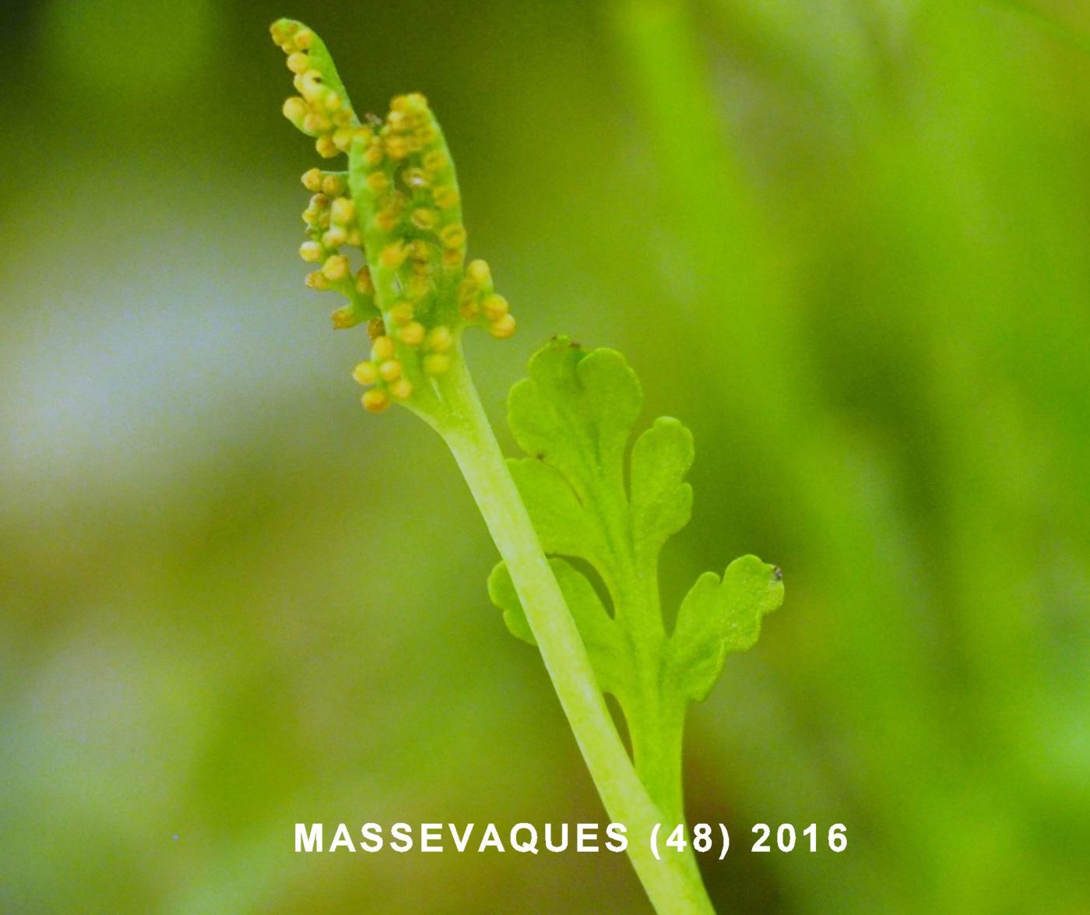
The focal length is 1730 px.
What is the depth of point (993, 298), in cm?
9.2
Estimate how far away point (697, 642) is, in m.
0.07
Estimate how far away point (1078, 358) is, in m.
0.08
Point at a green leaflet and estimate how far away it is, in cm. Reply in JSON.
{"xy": [623, 543], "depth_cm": 7.0}
